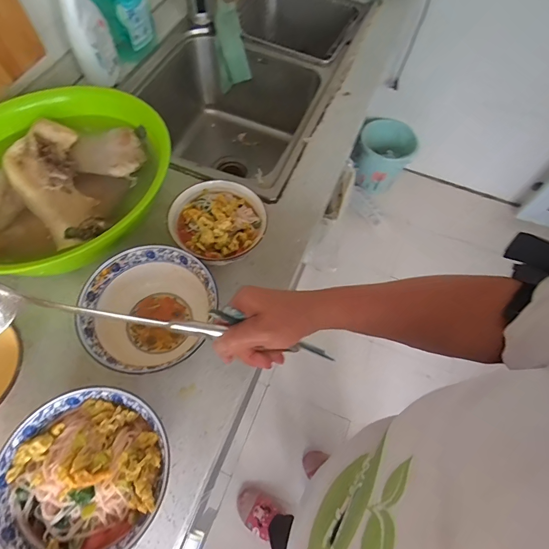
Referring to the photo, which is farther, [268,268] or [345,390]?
[345,390]

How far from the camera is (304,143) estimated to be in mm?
705

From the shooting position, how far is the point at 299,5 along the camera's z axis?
98.9 cm

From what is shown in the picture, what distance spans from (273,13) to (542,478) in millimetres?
1194

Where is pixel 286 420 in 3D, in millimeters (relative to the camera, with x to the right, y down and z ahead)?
(38, 478, 1187)

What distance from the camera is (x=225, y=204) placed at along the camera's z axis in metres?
0.544

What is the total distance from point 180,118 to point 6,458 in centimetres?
86.7

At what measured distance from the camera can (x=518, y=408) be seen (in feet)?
0.728

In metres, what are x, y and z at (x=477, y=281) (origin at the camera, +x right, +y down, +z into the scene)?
(0.205, 0.007, 0.368)

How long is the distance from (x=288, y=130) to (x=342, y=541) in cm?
90.1

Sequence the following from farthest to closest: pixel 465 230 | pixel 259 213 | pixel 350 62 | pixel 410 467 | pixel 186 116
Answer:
pixel 465 230 > pixel 186 116 > pixel 350 62 > pixel 259 213 > pixel 410 467

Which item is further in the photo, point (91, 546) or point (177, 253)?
point (177, 253)

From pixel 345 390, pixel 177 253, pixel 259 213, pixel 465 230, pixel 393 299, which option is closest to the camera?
pixel 393 299

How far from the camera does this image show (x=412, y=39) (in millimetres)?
1137

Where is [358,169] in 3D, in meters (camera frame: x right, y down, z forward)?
(0.363, -0.456, 1.576)

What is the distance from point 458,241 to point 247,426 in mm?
1123

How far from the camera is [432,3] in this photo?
103.8 centimetres

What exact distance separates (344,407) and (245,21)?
119.8cm

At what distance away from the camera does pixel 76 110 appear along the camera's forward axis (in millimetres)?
580

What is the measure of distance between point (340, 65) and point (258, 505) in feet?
3.823

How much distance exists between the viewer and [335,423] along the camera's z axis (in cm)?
118.0

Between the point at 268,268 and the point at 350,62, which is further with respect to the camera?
the point at 350,62

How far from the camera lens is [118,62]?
753mm
